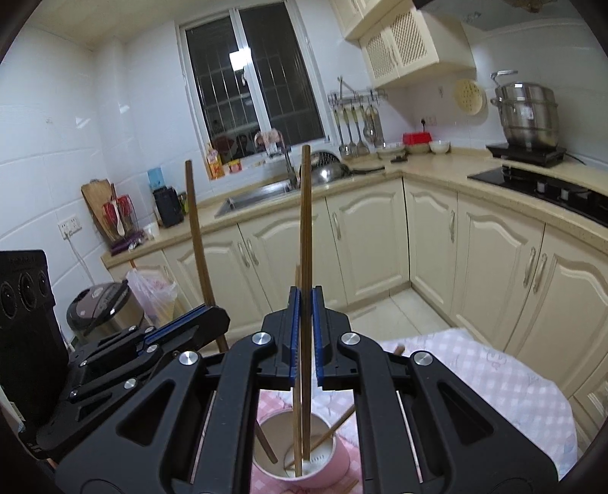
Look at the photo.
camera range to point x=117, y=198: 102.6 cm
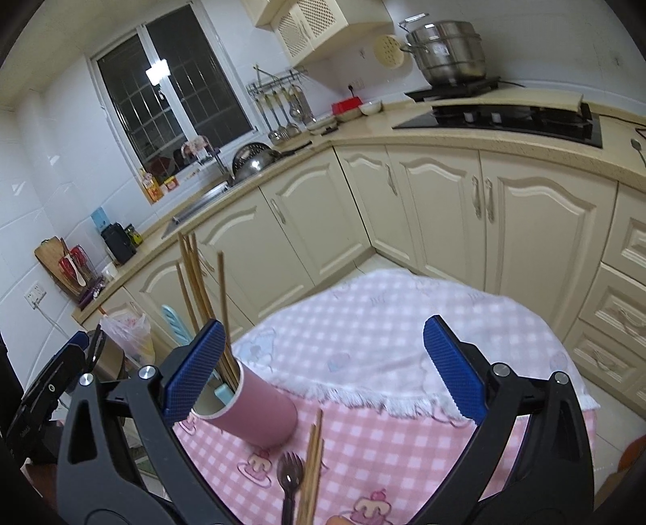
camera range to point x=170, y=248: 99.5 cm
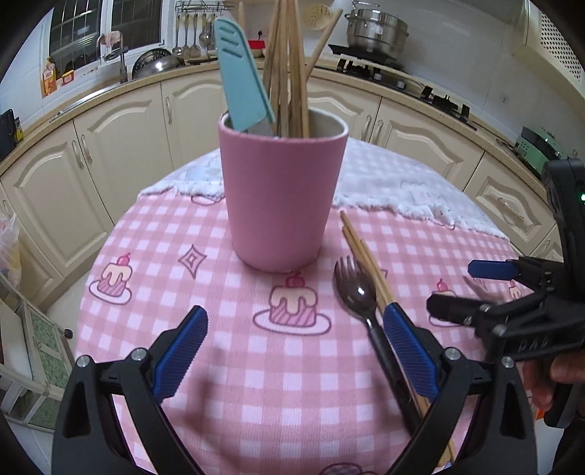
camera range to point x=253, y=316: 15.2 cm
